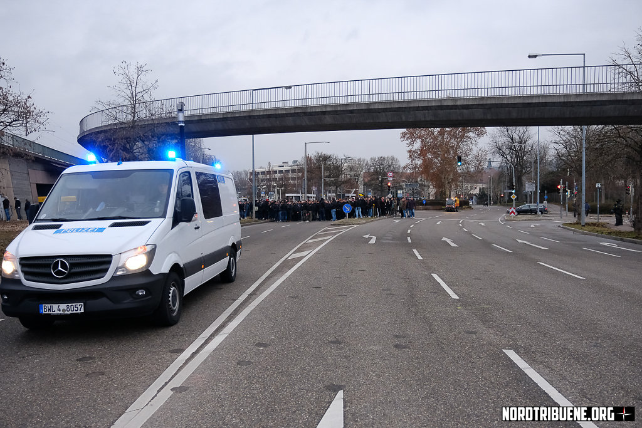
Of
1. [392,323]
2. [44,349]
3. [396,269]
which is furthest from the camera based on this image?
[396,269]

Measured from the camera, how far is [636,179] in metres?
24.4

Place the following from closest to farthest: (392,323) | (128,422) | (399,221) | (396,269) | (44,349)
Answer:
(128,422)
(44,349)
(392,323)
(396,269)
(399,221)

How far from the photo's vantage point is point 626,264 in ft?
44.9

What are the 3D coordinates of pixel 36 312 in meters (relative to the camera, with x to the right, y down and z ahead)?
(-3.14, 1.09, 5.43)

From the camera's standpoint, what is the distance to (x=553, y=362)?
16.1ft

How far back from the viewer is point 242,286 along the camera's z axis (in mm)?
9406

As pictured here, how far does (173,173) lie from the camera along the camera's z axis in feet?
23.2

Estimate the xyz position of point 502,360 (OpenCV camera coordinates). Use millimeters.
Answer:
(1844, 1484, 4988)

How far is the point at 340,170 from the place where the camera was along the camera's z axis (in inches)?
2908

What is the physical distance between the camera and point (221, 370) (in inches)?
185

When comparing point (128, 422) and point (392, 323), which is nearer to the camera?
point (128, 422)

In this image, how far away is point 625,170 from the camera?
2398cm

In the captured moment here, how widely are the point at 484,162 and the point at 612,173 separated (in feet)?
135

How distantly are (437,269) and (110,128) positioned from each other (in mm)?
18450

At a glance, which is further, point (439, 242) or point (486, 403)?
point (439, 242)

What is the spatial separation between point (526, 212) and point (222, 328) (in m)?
63.5

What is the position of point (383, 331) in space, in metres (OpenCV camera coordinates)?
(0.78, 1.47, 6.12)

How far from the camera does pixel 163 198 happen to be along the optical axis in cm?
668

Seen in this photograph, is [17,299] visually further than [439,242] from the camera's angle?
No

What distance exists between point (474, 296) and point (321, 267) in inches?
175

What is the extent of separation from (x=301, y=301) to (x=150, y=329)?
253 centimetres

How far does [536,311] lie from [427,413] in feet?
14.0
